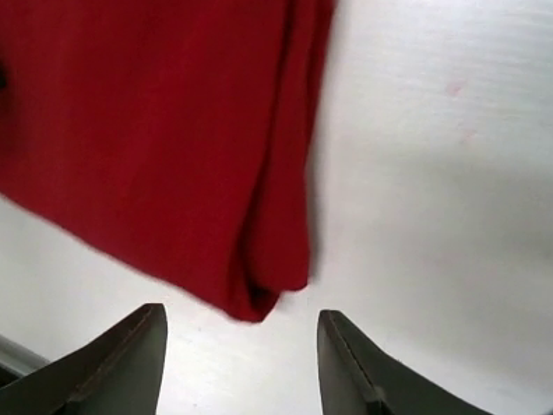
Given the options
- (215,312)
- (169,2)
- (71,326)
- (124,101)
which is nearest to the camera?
(169,2)

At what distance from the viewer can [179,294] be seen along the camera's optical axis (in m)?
0.359

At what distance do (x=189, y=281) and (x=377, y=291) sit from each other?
10.5 centimetres

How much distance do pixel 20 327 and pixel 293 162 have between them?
1.249ft

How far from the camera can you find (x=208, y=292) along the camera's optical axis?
30.2cm

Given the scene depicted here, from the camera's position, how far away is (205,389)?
392 mm

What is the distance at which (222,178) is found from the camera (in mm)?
267

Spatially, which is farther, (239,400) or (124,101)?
(239,400)

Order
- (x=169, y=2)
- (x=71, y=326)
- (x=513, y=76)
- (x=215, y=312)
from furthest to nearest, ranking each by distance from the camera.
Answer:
(x=71, y=326) → (x=215, y=312) → (x=169, y=2) → (x=513, y=76)

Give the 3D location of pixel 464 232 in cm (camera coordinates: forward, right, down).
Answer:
(24.2, 8.2, 1.1)

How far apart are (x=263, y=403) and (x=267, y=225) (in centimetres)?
15.3

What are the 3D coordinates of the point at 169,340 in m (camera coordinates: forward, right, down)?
(0.387, -0.077, 0.096)

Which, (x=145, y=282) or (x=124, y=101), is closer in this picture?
(x=124, y=101)

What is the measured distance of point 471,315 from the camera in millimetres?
256

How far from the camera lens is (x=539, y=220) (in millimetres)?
223

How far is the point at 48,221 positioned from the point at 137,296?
0.080 m

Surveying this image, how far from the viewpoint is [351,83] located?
241mm

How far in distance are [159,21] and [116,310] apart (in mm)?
237

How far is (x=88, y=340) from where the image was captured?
17.63 inches

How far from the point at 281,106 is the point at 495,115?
86 mm

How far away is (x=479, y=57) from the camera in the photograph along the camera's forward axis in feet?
0.694

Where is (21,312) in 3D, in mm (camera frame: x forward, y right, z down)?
(489, -235, 96)

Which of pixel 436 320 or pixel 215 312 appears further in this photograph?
pixel 215 312
